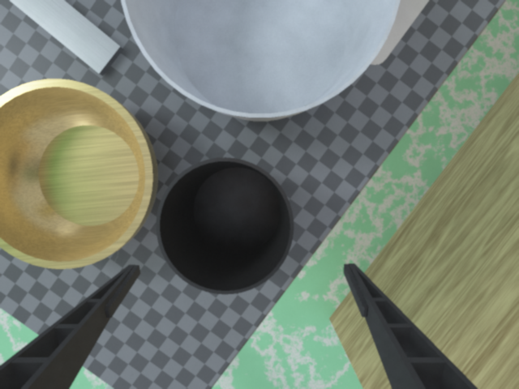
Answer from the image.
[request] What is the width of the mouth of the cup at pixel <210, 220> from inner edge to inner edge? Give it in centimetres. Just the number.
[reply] 6.8
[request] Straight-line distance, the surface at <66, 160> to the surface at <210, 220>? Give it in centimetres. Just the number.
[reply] 11.8
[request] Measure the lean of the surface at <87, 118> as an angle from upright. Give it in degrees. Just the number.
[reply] 51
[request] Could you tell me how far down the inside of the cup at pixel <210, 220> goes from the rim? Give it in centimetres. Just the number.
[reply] 8.0
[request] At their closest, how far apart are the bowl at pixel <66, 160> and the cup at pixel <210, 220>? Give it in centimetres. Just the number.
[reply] 1.9
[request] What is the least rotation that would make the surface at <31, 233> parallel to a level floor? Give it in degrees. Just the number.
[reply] 66
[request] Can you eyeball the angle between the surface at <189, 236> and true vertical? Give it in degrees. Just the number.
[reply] 0
